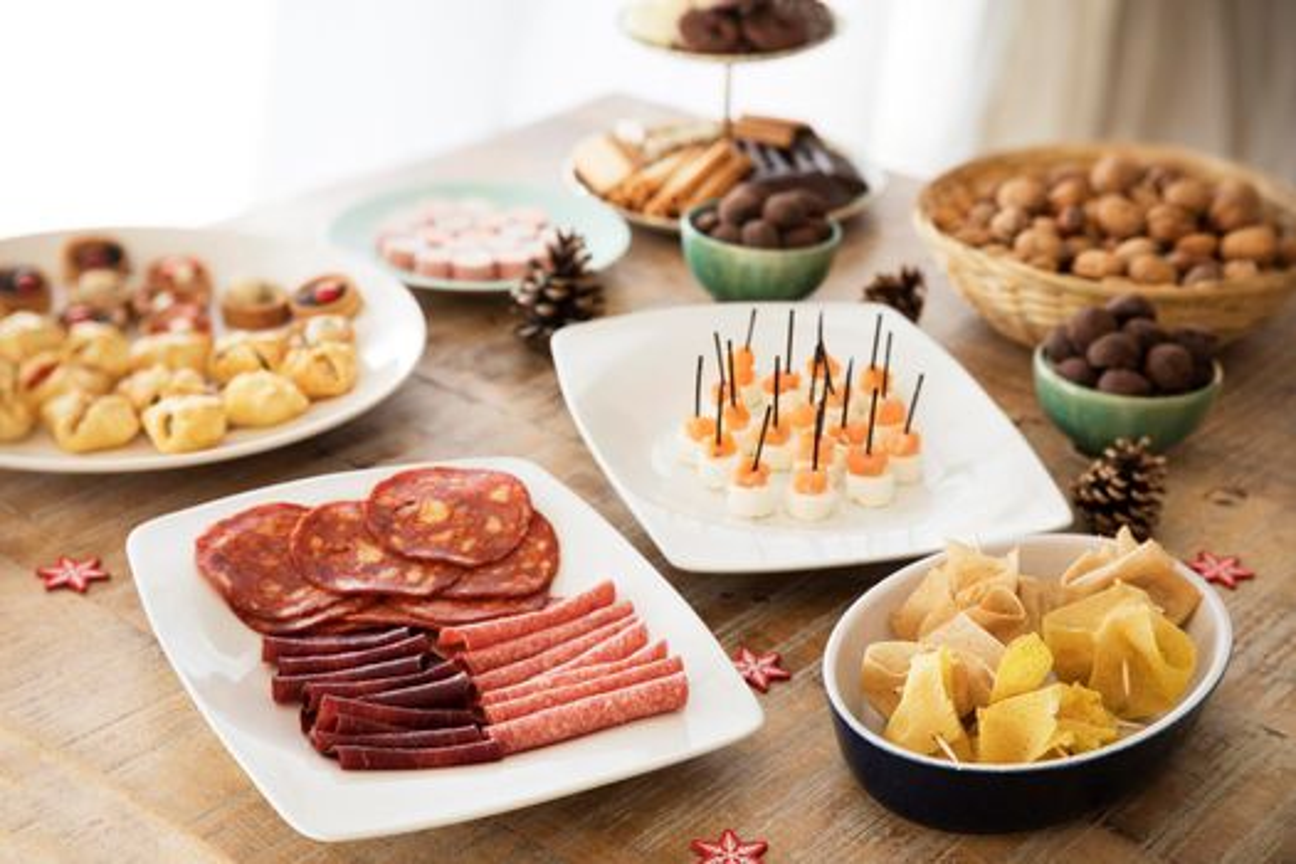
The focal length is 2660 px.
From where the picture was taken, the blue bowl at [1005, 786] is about 118.9 centimetres away.
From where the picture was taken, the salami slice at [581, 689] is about 124.8 centimetres away.
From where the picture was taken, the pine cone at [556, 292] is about 164.2 centimetres away.
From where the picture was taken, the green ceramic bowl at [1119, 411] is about 148.7 centimetres away.
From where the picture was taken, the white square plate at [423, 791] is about 120.0 centimetres away.
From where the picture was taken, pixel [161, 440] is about 146.4 centimetres away.
